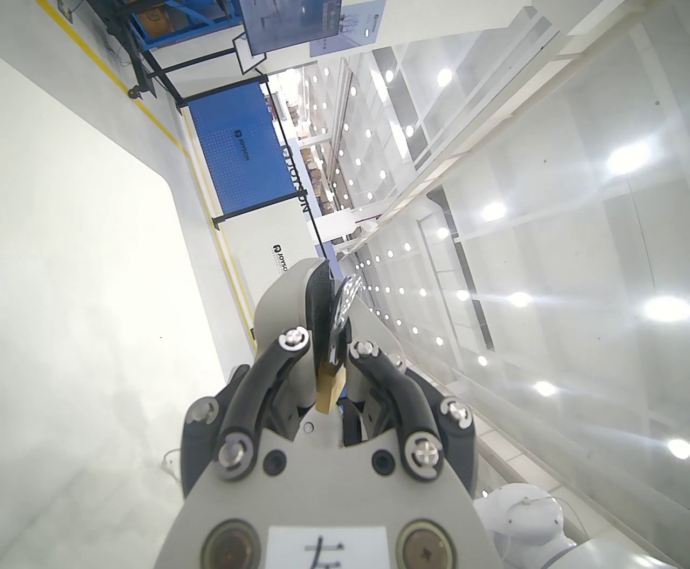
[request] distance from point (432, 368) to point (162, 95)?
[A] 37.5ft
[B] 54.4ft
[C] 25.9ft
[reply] C
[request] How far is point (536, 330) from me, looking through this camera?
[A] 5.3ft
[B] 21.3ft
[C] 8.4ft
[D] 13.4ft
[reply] D
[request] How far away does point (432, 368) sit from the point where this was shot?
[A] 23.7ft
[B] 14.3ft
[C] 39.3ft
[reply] A
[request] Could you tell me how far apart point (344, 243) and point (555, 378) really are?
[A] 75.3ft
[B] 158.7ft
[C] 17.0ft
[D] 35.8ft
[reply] C
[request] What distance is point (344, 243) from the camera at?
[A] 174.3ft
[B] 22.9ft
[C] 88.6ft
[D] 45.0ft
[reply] B
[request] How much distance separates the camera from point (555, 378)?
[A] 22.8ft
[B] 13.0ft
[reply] B
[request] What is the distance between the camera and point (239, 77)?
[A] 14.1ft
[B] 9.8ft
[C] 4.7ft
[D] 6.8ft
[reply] B
